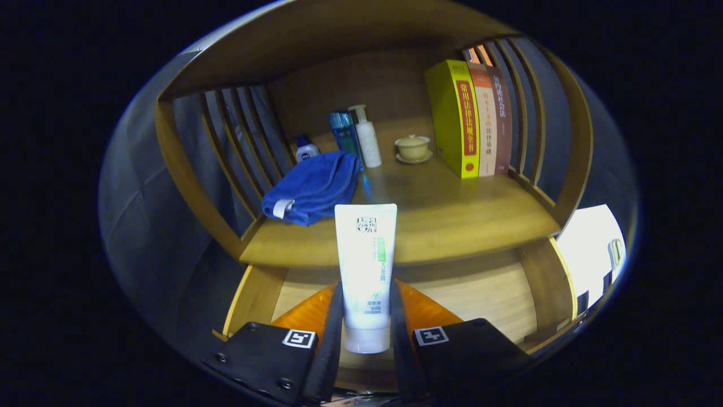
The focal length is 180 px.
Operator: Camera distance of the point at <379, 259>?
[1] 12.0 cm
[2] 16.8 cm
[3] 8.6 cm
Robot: 1
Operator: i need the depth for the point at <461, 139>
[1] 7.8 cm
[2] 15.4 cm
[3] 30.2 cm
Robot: 3
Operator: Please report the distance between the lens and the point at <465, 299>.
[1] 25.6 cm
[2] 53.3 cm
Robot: 1
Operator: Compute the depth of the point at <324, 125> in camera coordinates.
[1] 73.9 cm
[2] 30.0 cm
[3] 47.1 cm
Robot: 3
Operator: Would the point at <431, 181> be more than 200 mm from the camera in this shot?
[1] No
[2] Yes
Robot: 2
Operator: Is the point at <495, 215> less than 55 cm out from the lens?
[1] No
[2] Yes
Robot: 2
